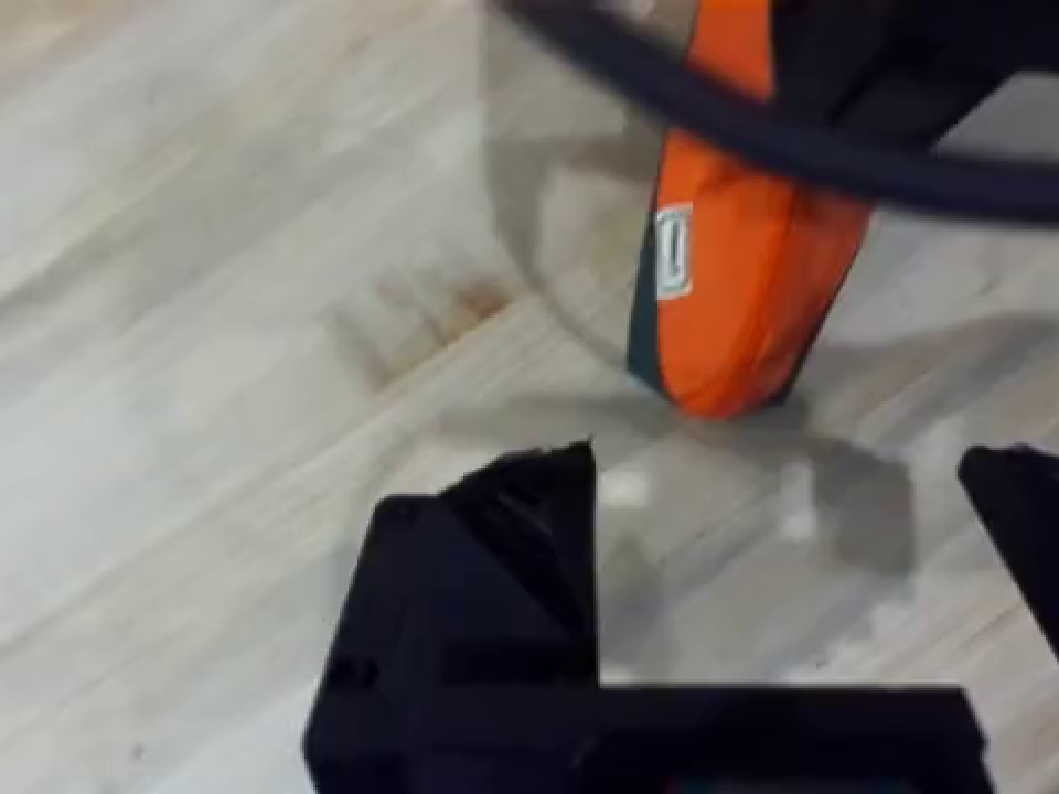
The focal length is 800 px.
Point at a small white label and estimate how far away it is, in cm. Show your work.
Pixel: (676, 219)
Opposite edges: (674, 208), (674, 298)
Size in pixels = 298 - 208 = 90 px
True size ≈ 3.8 cm
Distance from the camera = focal length × true size / size in pixels = 800 × 3.8 / 90 = 33.8 cm
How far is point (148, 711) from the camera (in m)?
0.36
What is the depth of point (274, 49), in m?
0.39
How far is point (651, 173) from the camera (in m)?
0.39
